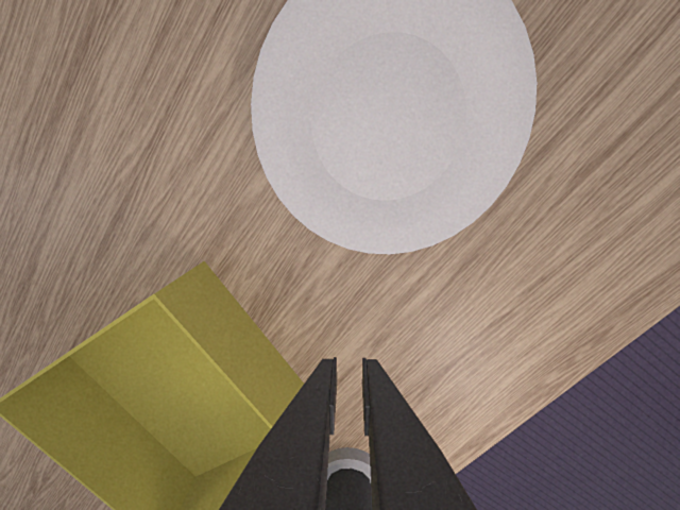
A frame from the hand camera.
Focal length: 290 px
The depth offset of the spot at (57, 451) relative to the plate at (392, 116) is 0.056 m.
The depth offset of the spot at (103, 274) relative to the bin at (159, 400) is -0.053 m.
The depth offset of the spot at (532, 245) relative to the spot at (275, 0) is 0.055 m.
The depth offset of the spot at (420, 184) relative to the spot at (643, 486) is -1.019 m.
